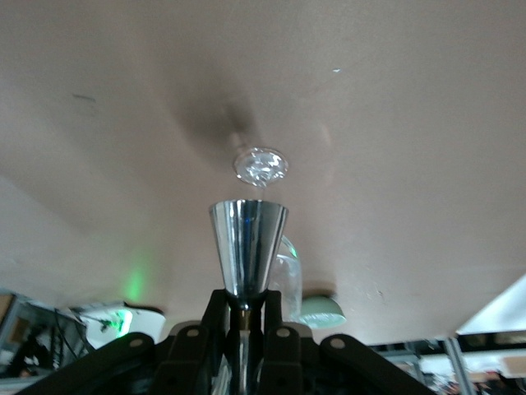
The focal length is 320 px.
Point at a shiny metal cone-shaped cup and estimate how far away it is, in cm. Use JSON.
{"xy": [247, 225], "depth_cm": 14.5}
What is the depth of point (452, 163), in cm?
41.5
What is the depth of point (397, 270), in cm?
70.8
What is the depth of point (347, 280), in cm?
74.5
